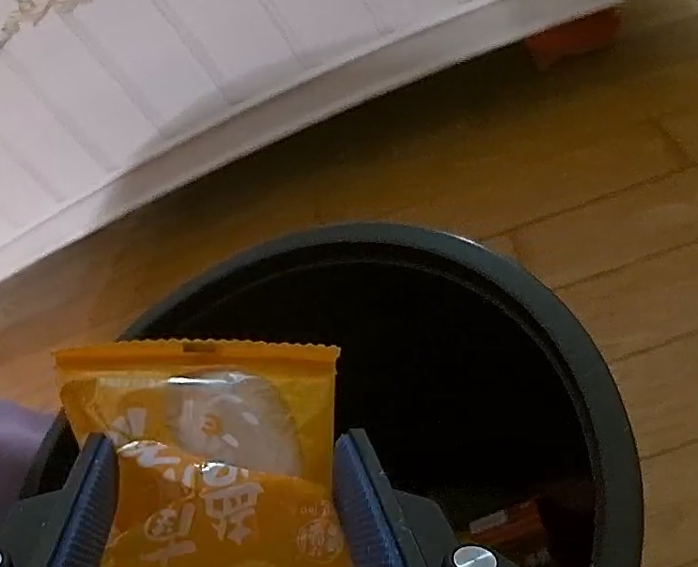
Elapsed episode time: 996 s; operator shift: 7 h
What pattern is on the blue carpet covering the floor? The floor is brown wood, not carpet.
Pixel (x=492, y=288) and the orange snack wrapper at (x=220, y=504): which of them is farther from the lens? Pixel (x=492, y=288)
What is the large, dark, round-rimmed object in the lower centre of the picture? It is a black open-topped bin.
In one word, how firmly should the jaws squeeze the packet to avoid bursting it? Gently
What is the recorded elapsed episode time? The recorded elapsed episode time is 996 s.
